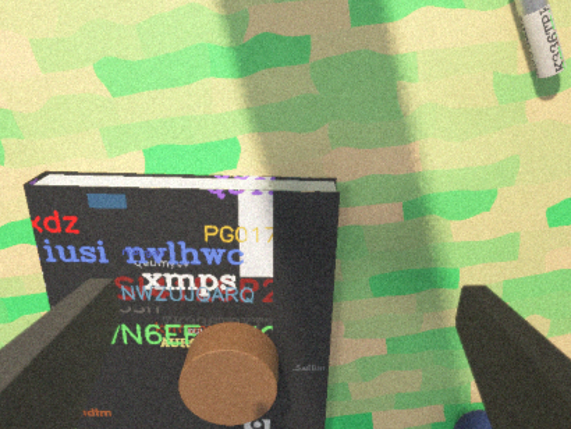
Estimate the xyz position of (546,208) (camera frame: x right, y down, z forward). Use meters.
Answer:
(0.161, -0.004, 0.277)

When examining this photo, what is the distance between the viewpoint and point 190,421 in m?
0.317

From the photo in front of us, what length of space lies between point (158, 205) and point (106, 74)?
75mm

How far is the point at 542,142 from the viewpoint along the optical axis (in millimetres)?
262

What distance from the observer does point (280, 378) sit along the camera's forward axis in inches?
11.84

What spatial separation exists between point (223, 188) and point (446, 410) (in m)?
0.239

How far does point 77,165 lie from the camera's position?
27.3cm

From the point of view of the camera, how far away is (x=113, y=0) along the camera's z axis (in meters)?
0.239

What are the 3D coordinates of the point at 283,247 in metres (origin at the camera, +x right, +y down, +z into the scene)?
(-0.001, 0.019, 0.264)

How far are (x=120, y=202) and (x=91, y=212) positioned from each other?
0.018m

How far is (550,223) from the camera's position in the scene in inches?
11.07

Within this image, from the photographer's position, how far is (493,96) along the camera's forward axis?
252 millimetres

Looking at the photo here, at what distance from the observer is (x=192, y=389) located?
27.1 centimetres

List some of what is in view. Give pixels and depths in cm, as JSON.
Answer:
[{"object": "battery", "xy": [538, 24], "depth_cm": 22.5}, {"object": "cylinder", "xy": [230, 373], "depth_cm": 26.6}, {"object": "book", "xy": [184, 289], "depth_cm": 27.6}]

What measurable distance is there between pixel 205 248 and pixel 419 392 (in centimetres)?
19.5
